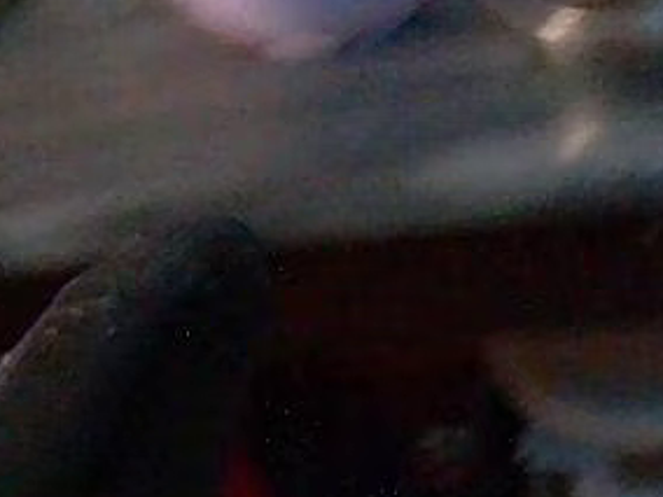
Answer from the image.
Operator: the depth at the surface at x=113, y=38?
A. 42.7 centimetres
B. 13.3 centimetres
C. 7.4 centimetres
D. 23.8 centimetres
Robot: A
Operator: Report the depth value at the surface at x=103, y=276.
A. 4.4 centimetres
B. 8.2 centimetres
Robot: B
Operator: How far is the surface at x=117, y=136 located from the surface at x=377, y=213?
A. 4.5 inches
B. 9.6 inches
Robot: A
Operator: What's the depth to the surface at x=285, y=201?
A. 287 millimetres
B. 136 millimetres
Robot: A
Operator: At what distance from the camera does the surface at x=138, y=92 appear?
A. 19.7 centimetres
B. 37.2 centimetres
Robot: B
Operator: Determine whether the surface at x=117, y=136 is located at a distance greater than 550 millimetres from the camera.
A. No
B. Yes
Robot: A
